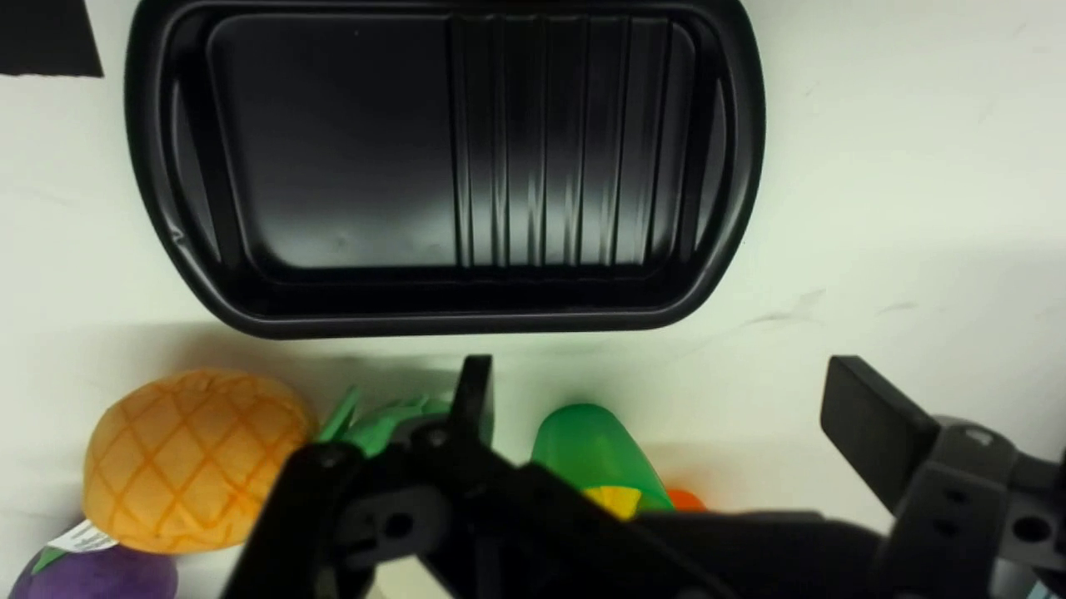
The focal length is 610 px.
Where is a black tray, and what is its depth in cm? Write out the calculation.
Pixel: (430, 167)
Edge pixels: (134, 168), (759, 168)
Apparent span = 759 - 134 = 625 px
Actual span ≈ 26.4 cm
Depth = focal length × actual span / apparent span = 610 × 26.4 / 625 = 25.8 cm
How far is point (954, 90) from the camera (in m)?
0.281
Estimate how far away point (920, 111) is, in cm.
28.4
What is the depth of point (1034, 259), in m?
0.321
